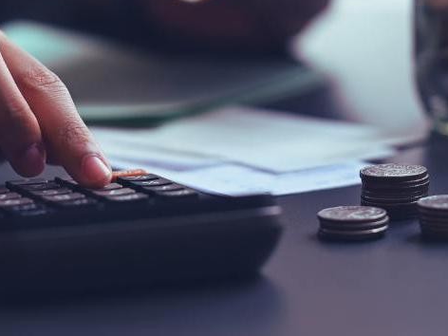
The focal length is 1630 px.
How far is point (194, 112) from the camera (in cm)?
81.7
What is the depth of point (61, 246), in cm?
51.2
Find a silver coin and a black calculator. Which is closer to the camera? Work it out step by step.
Silver coin: pixel (351, 214), depth ≈ 57.8 cm
Black calculator: pixel (84, 230), depth ≈ 51.5 cm
Depths: 51.5 < 57.8
Closer to the camera: black calculator
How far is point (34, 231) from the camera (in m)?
0.516
